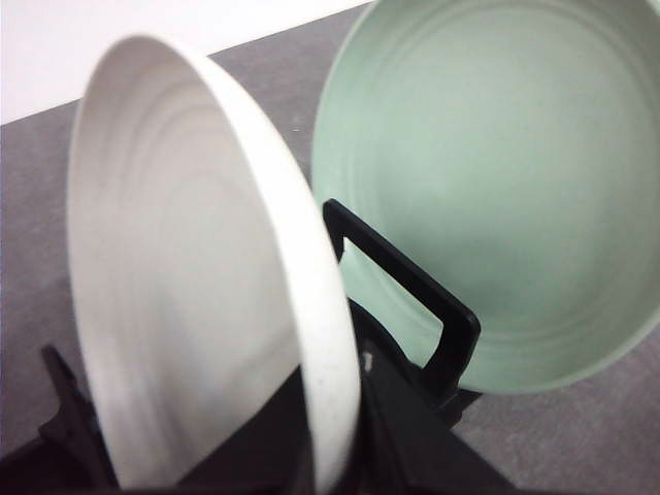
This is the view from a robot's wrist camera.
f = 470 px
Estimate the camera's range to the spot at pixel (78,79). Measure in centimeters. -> Somewhere near 48.4 cm.
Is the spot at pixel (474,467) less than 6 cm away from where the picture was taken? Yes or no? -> no
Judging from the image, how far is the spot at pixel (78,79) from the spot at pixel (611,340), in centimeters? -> 52.4 cm or so.
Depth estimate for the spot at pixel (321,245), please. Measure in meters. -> Close to 0.092 m.
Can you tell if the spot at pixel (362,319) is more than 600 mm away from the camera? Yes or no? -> no
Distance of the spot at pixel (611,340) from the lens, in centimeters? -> The camera is 18.7 cm from the spot at pixel (611,340).
